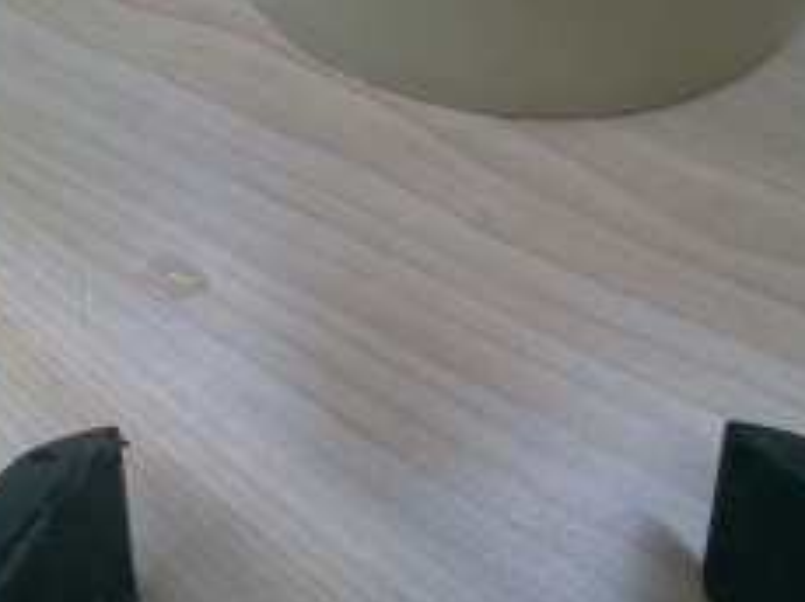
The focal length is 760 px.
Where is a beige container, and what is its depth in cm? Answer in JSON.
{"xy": [488, 54], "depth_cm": 13.6}
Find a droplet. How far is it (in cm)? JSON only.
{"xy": [173, 278], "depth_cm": 12.7}
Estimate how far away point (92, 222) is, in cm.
13.3
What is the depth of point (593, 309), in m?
0.124
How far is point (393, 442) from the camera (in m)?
0.112
